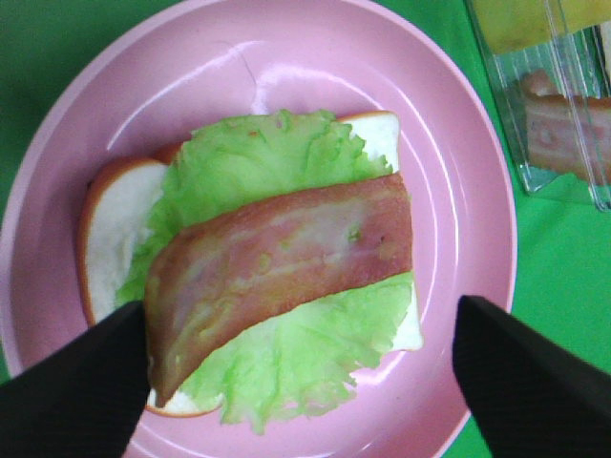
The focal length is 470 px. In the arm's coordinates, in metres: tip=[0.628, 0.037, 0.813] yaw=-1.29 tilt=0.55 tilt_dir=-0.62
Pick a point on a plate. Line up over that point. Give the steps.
Plate: pixel (204, 62)
Spot straight below the gripper: (260, 305)
Gap right in the image ~ -0.010 m
Gap up in the image ~ 0.082 m
Image right, in the arm's axes = (cos(yaw), sin(yaw)) = (cos(-1.29), sin(-1.29)) = (0.277, -0.961)
Image up, in the arm's axes = (-sin(yaw), cos(yaw)) = (0.961, 0.277)
Move = gap right * image right + gap up * image up = -0.010 * (0.277, -0.961) + 0.082 * (0.961, 0.277) = (0.076, 0.032) m
Goal = tip + move = (0.628, 0.037) + (0.076, 0.032) = (0.704, 0.069) m
Distance to move = sqrt(0.076**2 + 0.032**2) = 0.082 m
Already lined up (within 0.02 m)? 0.082 >= 0.02, so no
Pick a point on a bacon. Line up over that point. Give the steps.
Bacon: pixel (239, 269)
Spot straight below the gripper: (260, 305)
Gap right in the image ~ -0.008 m
Gap up in the image ~ 0.012 m
Image right, in the arm's axes = (cos(yaw), sin(yaw)) = (cos(-1.29), sin(-1.29)) = (0.277, -0.961)
Image up, in the arm's axes = (-sin(yaw), cos(yaw)) = (0.961, 0.277)
Move = gap right * image right + gap up * image up = -0.008 * (0.277, -0.961) + 0.012 * (0.961, 0.277) = (0.009, 0.011) m
Goal = tip + move = (0.628, 0.037) + (0.009, 0.011) = (0.637, 0.048) m
Distance to move = sqrt(0.009**2 + 0.011**2) = 0.014 m
Already lined up (within 0.02 m)? 0.014 < 0.02, so yes
